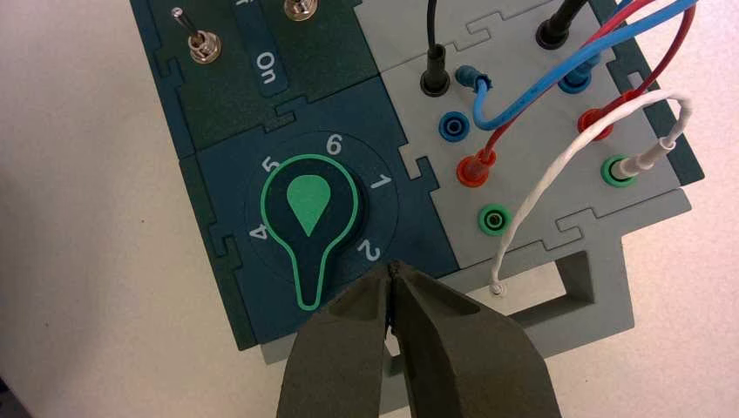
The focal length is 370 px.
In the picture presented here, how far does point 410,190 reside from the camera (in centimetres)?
16.9

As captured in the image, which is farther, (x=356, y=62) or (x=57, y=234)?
(x=57, y=234)

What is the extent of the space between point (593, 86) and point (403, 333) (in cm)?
13.6

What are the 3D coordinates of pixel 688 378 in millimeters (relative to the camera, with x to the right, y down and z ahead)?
(196, 105, 225)

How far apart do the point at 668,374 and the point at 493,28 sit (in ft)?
0.76

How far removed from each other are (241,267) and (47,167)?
240 millimetres

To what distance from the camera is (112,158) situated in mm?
289

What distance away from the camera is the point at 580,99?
0.16m

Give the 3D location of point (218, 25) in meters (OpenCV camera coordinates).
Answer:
(-0.077, -0.094, 0.189)

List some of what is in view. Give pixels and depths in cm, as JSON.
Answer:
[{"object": "green teardrop knob", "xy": [310, 223], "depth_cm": 15.2}]

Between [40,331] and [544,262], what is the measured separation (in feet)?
1.18

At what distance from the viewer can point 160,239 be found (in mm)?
278

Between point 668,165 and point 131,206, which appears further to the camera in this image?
point 131,206

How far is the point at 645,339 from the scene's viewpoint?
22.9 cm

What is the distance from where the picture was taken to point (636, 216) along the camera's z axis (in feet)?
0.51

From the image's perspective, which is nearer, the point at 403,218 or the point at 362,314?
the point at 362,314

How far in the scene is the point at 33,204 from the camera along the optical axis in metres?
0.29

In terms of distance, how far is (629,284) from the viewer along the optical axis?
0.23 meters
